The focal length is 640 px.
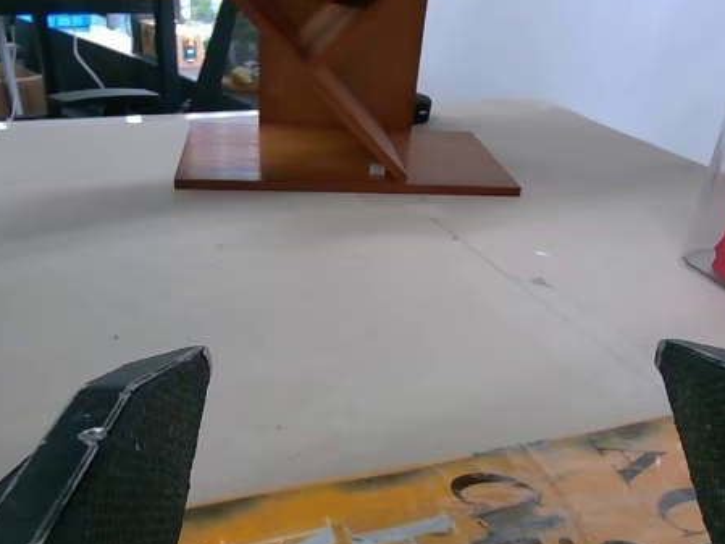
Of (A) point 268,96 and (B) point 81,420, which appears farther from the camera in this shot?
(A) point 268,96

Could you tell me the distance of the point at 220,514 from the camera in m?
0.21

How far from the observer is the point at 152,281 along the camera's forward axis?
0.40 meters

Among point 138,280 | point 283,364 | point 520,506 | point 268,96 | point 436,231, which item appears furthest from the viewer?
point 268,96

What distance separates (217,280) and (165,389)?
326 millimetres

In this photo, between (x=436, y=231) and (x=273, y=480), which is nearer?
(x=273, y=480)

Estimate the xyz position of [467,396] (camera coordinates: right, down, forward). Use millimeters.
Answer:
(52, 63, 316)

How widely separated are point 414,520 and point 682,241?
392 mm

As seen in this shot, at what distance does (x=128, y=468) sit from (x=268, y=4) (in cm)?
54.6

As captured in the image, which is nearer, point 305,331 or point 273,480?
point 273,480

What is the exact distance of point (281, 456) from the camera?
0.28 meters

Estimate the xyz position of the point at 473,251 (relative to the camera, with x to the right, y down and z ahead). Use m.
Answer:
(0.081, -0.015, 0.464)

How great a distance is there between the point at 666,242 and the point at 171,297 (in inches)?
14.90

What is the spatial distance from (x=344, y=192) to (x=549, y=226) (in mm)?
174

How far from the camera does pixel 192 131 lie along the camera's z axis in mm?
656

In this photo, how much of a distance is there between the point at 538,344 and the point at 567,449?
0.11 metres

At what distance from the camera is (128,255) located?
428 mm

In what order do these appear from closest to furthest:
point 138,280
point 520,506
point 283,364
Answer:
point 520,506 < point 283,364 < point 138,280

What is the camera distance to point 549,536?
21.4cm

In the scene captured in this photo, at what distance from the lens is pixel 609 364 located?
349 mm

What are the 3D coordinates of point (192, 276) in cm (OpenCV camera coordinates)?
(-10.8, 0.3, 40.5)

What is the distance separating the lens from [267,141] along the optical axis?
630 mm

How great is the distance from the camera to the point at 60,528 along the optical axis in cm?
5.9
